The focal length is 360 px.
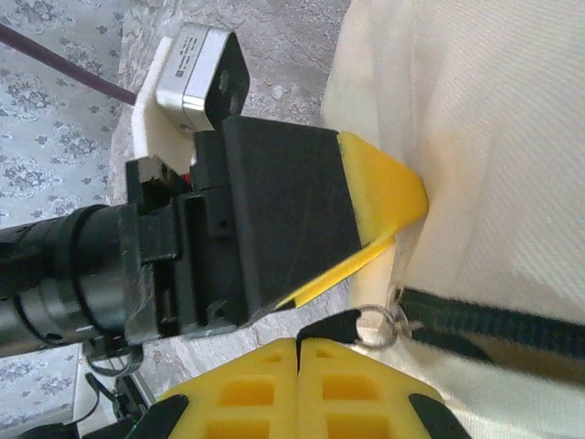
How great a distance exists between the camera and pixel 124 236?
4.10 inches

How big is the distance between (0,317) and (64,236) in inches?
1.44

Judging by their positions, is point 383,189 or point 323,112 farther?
point 323,112

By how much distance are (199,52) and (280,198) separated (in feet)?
0.290

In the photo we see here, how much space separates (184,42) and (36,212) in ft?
1.738

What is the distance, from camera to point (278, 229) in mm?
95

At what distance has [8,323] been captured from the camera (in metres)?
0.126

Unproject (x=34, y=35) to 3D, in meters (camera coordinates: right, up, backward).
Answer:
(-0.346, 0.246, -0.471)

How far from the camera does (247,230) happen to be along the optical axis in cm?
9.5

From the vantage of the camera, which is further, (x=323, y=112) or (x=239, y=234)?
(x=323, y=112)

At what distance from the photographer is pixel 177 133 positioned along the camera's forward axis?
6.10 inches

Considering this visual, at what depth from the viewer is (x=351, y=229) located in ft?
0.318

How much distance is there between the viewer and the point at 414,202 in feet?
0.383

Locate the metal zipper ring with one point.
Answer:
(377,321)

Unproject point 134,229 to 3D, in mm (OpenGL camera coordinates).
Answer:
(-46, -3, -104)

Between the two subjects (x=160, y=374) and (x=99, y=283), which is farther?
(x=160, y=374)

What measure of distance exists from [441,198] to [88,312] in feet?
0.415

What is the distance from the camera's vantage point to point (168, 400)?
0.063m
